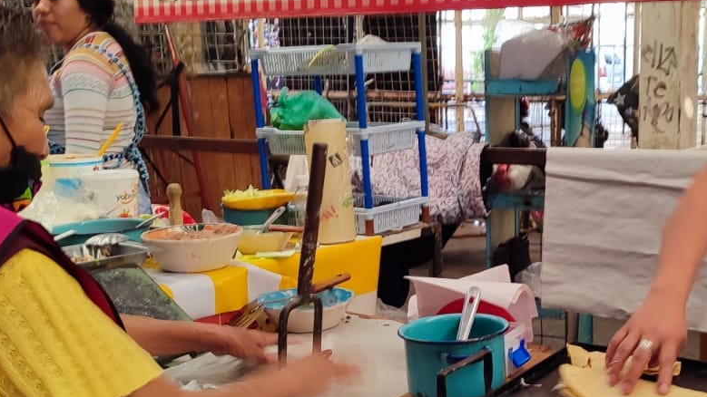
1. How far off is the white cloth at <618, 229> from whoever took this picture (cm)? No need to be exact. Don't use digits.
two hundred forty-nine centimetres
